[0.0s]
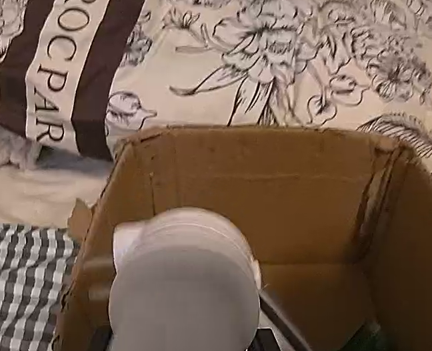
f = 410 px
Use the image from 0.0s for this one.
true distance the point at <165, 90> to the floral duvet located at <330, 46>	20.2 cm
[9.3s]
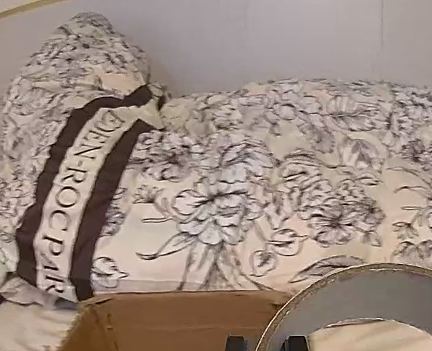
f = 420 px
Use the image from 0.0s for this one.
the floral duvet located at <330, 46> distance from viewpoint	45.5 cm
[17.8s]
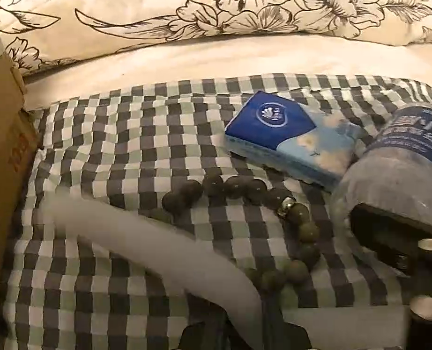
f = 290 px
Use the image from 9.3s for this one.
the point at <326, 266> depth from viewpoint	50.9 cm
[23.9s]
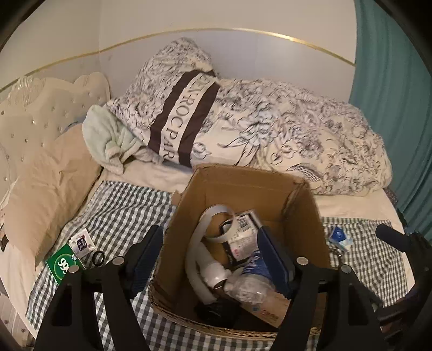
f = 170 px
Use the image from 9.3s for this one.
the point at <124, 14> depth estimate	120.7 cm
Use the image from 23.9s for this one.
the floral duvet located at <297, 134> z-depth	42.4 cm
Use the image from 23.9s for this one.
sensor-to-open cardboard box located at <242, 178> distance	32.0 cm
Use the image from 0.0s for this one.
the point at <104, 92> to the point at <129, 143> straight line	13.5 cm
